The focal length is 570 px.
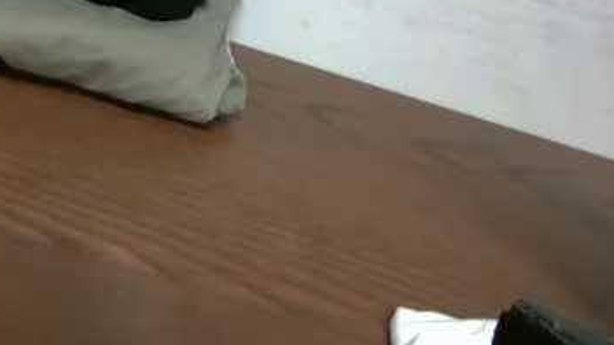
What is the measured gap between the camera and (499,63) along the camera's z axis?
0.626m

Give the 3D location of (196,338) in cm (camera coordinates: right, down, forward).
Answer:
(-5.8, 8.6, 29.8)

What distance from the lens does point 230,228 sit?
14.78 inches

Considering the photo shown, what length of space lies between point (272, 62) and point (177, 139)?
0.200m

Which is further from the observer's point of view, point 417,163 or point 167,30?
point 417,163

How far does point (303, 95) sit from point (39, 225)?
1.015 ft

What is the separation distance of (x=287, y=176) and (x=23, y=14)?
0.233m

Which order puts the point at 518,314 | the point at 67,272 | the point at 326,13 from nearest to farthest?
the point at 518,314, the point at 67,272, the point at 326,13

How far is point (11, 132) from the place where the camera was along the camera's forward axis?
0.373 metres

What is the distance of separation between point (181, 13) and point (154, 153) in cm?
11.6

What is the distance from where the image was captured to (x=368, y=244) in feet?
1.353

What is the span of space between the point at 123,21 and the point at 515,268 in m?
0.348

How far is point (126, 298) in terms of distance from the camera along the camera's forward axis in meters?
0.302

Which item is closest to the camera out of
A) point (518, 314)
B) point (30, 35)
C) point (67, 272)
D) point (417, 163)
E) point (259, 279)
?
point (518, 314)

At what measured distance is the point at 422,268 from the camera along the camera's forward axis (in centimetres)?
41.2

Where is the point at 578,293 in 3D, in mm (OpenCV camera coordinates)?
(197, 88, 452)

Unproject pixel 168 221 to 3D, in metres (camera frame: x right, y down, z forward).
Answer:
(-0.089, 0.031, 0.360)

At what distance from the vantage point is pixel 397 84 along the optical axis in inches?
25.26

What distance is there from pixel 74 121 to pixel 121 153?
0.048 meters

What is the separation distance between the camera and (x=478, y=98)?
0.650m

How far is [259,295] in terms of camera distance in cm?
33.8

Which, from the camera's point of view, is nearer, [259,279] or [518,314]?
[518,314]

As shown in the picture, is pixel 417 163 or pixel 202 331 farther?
pixel 417 163
